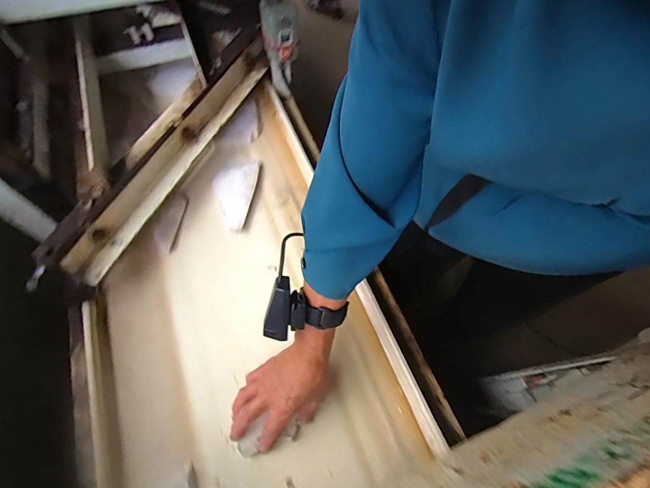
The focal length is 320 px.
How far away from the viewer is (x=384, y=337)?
507 mm

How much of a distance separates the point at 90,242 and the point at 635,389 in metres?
0.641

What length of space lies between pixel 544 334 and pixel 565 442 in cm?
90.6

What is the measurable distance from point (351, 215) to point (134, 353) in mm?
415

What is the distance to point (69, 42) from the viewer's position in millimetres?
612

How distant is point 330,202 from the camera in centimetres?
30.4

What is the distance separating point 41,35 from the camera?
56.7cm

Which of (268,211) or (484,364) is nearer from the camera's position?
(268,211)

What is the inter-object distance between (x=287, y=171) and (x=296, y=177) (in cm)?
2.2

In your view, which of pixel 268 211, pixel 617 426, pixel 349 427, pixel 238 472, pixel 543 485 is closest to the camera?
pixel 543 485

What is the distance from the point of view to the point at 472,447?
0.311 meters

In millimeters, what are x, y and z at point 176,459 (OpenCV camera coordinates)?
(-195, 284, 425)

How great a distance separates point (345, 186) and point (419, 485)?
271 mm

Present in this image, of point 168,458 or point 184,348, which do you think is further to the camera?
point 184,348

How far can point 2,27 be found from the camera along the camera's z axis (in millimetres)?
521

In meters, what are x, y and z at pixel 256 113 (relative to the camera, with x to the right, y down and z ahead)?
(-0.143, -0.275, 0.678)

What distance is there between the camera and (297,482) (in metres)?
0.420

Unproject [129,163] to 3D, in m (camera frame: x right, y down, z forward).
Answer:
(-0.305, -0.125, 0.504)

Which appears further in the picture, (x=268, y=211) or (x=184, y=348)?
(x=268, y=211)

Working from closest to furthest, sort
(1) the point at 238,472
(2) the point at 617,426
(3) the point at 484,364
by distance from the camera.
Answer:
(2) the point at 617,426
(1) the point at 238,472
(3) the point at 484,364

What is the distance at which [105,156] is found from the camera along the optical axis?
1.588 feet

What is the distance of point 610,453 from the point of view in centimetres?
18.7

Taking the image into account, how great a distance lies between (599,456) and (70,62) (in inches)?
37.99
